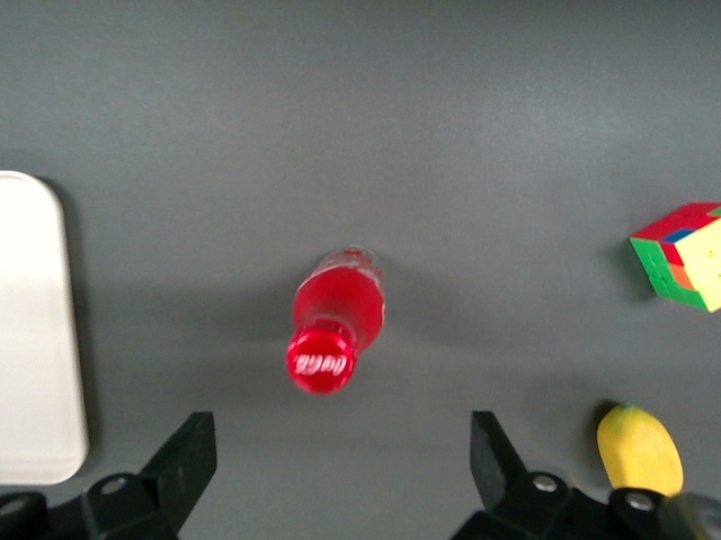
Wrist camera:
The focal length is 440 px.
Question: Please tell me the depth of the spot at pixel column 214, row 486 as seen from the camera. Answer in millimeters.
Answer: 383 mm

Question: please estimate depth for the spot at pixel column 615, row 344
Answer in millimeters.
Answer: 361 mm

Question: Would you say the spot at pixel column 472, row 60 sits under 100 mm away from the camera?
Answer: No

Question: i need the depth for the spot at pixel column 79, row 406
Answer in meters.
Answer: 0.366 m

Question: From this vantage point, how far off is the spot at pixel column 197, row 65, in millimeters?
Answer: 325 mm

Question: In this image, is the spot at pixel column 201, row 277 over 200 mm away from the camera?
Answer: Yes

